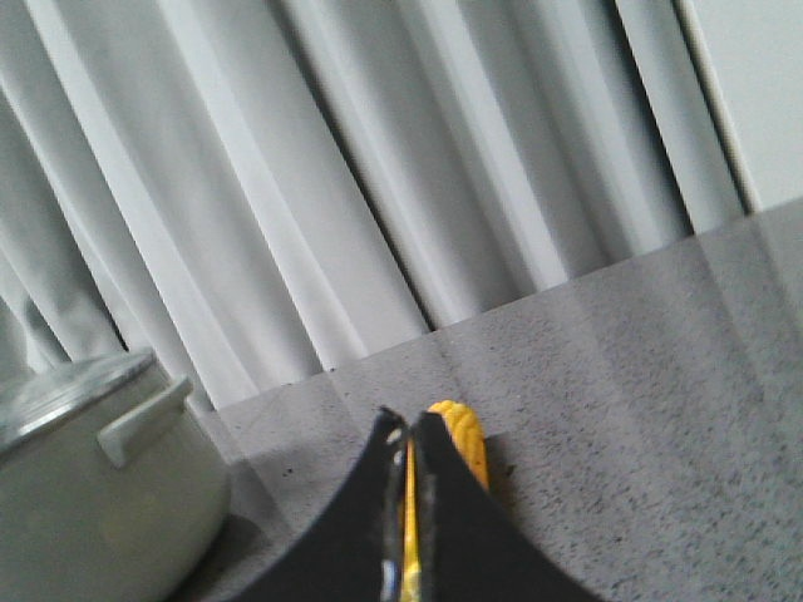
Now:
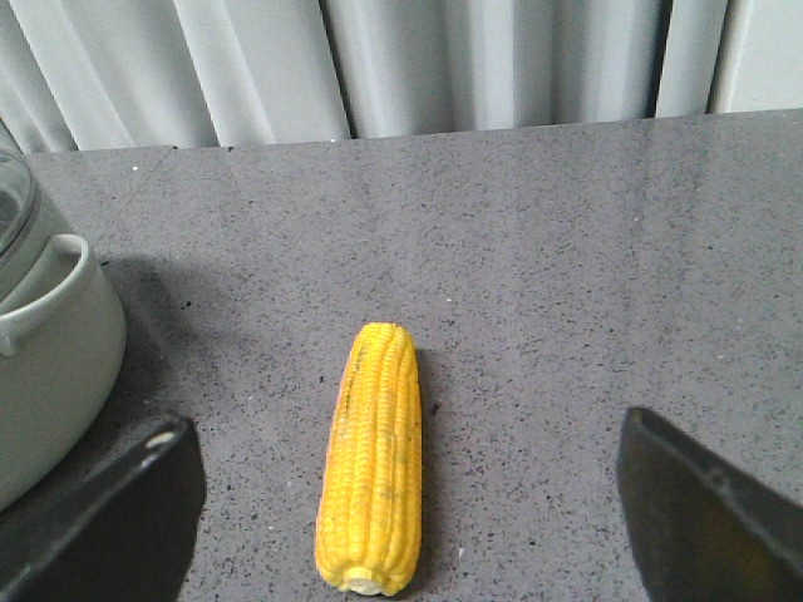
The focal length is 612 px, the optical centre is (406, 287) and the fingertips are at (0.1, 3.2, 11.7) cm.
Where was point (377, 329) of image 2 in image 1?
[437, 407]
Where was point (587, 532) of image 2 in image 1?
[677, 514]
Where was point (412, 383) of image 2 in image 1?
[472, 435]
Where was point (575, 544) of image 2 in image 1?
[665, 527]
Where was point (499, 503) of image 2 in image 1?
[580, 519]
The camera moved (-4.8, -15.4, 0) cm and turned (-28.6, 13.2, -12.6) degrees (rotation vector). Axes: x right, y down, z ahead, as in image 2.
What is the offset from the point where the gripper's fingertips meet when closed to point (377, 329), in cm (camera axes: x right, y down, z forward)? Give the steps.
Same point in image 1: (437, 407)
Lens distortion: small
Corrected for the turn = (437, 407) rotated by (28.6, -13.2, 12.6) degrees = (299, 82)
Shift in y = 82 − 329 = -247 px
Pixels from centre = 82 − 287 = -205 px
Depth = (focal length × move down − pixels from centre × move ahead) / shift = (612 × (-15.4) − (-205) × 0) / (-247) = (-9424.8 − 0) / (-247) = -9424.8 / (-247) = 38.2 cm
Right of the camera = (x − centre x) × depth / focal length = (377 − 406) × 38.2 / 612 = -1.8 cm
Down from the camera = (y − centre y) × depth / focal length = (329 − 287) × 38.2 / 612 = 2.6 cm
From the fingertips = (right, down, depth) − fingertips = (-1.8, 2.6, 38.2) − (0.1, 3.2, 11.7) = (-1.9, -0.6, 26.5) cm
Would the fingertips close on that exact spot? no
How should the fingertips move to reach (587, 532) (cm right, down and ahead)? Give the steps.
Same point in image 1: (677, 514)
Lens distortion: small
Corrected for the turn = (677, 514) rotated by (28.6, -13.2, 12.6) degrees = (492, 227)
Shift in y = 227 − 532 = -305 px
Pixels from centre = 227 − 287 = -60 px
Depth = (focal length × move down − pixels from centre × move ahead) / shift = (612 × (-15.4) − (-60) × 0) / (-305) = (-9424.8 − 0) / (-305) = -9424.8 / (-305) = 30.9 cm
Right of the camera ≈ 9.1 cm
Down from the camera ≈ 12.2 cm
From the fingertips = (right, down, depth) − fingertips = (9.1, 12.2, 30.9) − (0.1, 3.2, 11.7) = (9.0, 9.0, 19.2) cm
Would the fingertips close on that exact spot? no
